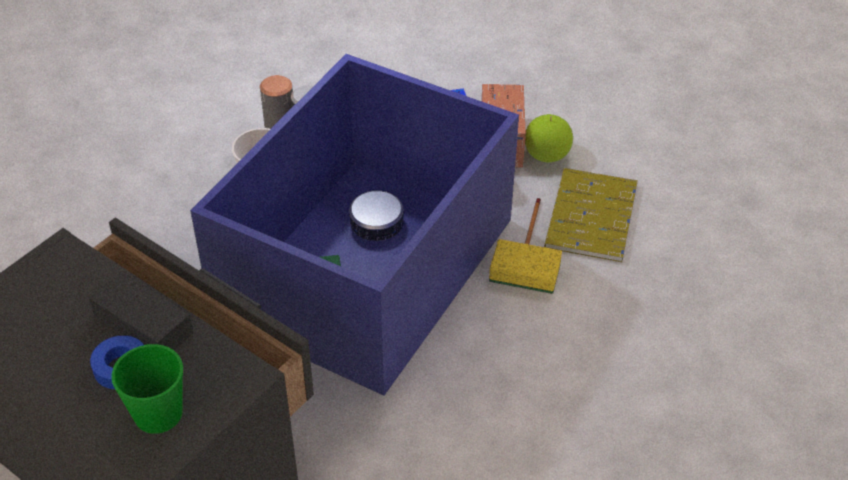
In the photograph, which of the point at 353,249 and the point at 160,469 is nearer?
the point at 160,469

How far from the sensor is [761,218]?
6.313ft

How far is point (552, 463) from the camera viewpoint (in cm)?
160.0

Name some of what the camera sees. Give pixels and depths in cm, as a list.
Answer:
- cup (150, 380): 132.1 cm
- book (591, 215): 191.1 cm

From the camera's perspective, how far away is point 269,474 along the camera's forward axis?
1.45 m

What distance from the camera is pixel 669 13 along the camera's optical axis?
2.31 meters

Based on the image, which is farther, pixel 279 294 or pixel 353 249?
pixel 353 249

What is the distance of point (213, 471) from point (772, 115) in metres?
1.24

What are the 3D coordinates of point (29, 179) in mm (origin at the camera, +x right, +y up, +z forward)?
(-654, 100, 1981)

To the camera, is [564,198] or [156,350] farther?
[564,198]

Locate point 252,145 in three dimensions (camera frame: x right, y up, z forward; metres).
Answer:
(-0.280, 0.154, 1.953)

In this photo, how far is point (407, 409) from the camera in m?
1.66

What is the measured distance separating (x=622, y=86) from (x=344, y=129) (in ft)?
1.79

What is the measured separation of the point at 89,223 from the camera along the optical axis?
1911mm

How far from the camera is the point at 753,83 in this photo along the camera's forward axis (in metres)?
2.17

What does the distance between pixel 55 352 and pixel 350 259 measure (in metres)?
0.57

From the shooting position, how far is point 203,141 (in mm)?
2049

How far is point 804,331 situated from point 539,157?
51.0 cm
